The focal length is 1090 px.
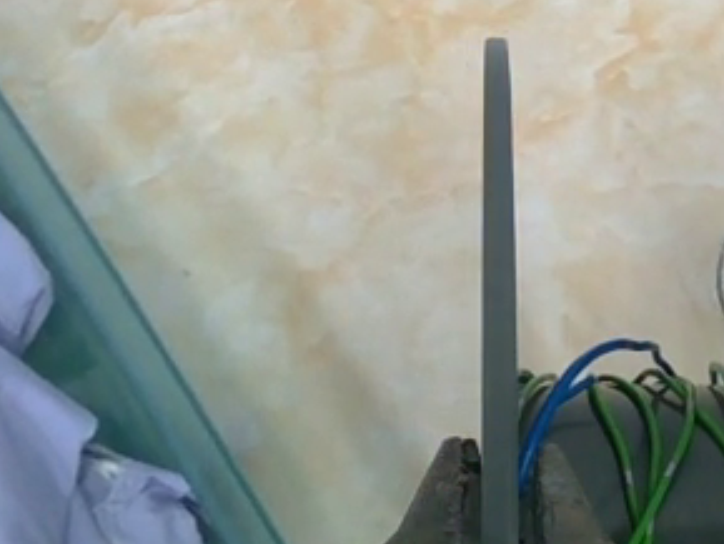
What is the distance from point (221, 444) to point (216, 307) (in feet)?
0.365

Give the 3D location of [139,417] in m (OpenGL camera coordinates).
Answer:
(-0.075, -0.050, -0.381)

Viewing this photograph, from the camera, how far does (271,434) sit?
39.9 centimetres

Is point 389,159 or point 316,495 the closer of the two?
point 316,495

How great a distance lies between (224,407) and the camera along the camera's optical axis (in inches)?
15.98

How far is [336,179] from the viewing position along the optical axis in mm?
429

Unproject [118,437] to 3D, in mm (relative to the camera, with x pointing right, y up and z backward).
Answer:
(-83, -57, -385)

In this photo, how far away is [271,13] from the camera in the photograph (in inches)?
18.19

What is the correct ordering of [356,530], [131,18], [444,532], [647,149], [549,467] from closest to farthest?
[444,532]
[549,467]
[356,530]
[647,149]
[131,18]

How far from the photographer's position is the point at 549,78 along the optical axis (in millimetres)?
425

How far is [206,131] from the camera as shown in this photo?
1.472ft

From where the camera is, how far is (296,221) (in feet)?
1.398

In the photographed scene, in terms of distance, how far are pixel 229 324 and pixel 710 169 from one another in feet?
0.625

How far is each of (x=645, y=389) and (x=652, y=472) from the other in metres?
0.017

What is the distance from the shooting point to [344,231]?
0.421 meters

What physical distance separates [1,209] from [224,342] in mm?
91

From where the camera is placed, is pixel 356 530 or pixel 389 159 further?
pixel 389 159

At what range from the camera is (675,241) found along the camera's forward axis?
0.392m

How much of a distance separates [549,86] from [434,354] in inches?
4.59

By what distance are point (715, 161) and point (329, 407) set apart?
171 millimetres

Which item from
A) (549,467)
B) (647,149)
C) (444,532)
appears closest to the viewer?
(444,532)

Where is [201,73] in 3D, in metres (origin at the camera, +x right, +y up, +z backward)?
(-0.064, 0.080, -0.459)
